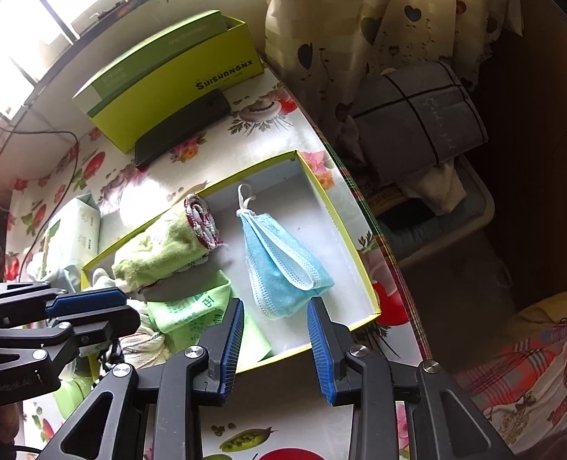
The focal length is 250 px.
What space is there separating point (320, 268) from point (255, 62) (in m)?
0.34

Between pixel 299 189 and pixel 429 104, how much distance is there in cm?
43.0

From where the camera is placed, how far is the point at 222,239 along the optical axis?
223mm

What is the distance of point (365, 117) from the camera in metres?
0.45

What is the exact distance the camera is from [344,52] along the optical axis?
11.76 inches

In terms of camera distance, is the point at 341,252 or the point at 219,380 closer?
the point at 219,380

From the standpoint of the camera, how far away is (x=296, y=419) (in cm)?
15.1

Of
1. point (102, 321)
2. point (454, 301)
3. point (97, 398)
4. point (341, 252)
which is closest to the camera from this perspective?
point (97, 398)

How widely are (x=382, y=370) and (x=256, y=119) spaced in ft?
0.98

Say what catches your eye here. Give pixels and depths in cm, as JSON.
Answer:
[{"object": "green tissue packet", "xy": [191, 309], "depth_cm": 18.2}, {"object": "folded blue face mask", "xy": [278, 266], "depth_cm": 17.2}, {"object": "black phone", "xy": [183, 131], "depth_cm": 30.2}, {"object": "rolled green towel", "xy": [163, 246], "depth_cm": 18.7}, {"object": "open yellow-rimmed box", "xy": [317, 227], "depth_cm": 20.8}, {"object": "green box", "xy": [179, 79], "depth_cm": 28.9}]

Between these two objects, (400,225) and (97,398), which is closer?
(97,398)

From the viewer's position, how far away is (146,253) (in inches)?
7.53

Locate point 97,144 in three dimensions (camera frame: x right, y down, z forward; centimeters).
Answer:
(-40.8, -19.8, 40.1)

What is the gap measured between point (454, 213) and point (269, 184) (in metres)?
0.49

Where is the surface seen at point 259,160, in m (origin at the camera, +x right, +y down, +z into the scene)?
(-0.026, -0.077, 0.258)

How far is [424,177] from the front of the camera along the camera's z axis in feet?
1.49

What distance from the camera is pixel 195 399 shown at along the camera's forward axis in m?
0.06

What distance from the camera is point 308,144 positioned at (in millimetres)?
248
